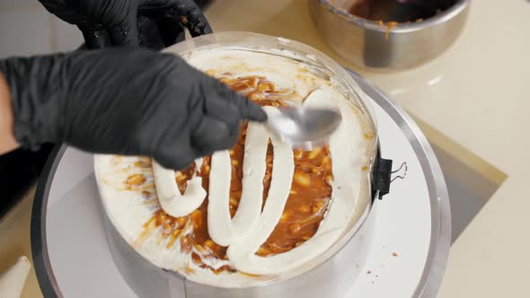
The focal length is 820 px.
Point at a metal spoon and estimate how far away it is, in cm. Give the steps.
Location: (304, 125)
Opposite edges: (268, 127), (340, 123)
Apparent span = sqrt((340 - 268)^2 + (127 - 123)^2) = 72 px
True span ≈ 5.8 cm
Distance from the camera = focal length * true span / apparent span = 820 * 5.8 / 72 = 66.1 cm
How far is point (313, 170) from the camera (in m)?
0.673
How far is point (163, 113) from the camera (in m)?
0.567
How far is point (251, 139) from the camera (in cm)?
68.0
